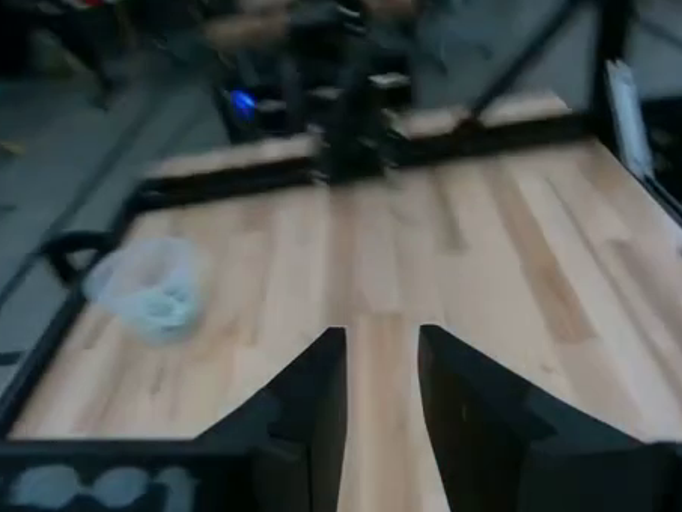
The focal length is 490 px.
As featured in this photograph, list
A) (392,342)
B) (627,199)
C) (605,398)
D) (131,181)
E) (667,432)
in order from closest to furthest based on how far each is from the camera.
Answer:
1. (667,432)
2. (605,398)
3. (392,342)
4. (627,199)
5. (131,181)

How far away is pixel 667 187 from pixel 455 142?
33.3 centimetres

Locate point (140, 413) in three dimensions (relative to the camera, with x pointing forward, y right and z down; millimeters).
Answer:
(471, -195, 154)

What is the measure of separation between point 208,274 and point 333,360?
1.869 feet

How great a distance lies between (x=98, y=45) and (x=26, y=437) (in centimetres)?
436.8

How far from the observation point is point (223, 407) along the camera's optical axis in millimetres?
459

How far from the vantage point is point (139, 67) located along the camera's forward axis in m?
4.41

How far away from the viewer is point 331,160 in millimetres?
737

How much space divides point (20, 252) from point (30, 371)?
2314 mm

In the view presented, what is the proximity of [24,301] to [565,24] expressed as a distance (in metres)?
2.29

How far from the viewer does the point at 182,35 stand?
12.450 ft

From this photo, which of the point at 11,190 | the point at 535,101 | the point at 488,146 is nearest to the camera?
the point at 488,146

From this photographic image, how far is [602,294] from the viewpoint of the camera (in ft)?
1.57

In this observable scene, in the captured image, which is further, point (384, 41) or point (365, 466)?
point (384, 41)

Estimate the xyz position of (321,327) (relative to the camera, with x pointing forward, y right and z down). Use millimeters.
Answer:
(518, -21, 76)

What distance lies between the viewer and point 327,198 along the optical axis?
0.72 metres

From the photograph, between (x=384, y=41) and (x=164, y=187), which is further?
(x=164, y=187)

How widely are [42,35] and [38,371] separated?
184.21 inches

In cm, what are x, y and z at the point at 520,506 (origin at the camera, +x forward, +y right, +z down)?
(6.1, 2.3, 3.2)

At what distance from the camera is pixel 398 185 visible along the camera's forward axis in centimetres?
71.1

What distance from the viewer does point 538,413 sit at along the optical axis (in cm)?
6.6

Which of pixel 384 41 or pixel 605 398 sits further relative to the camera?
pixel 384 41

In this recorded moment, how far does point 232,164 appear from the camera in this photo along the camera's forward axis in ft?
2.76
